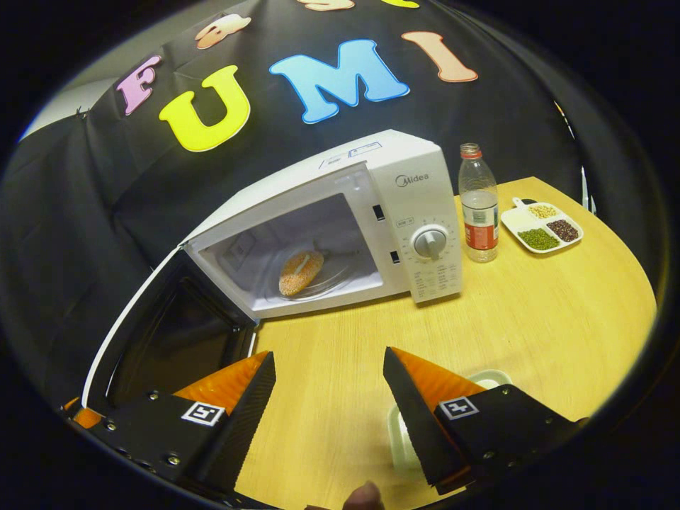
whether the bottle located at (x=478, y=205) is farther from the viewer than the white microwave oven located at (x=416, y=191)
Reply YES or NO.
YES

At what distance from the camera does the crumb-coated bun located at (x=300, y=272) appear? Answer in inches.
Approximately 16.3in

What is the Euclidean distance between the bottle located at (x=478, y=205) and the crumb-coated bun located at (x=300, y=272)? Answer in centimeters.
Approximately 33.1cm

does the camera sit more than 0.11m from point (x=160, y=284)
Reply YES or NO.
YES

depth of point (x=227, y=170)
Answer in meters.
Approximately 0.608m

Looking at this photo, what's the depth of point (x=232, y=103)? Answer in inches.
Approximately 17.8in

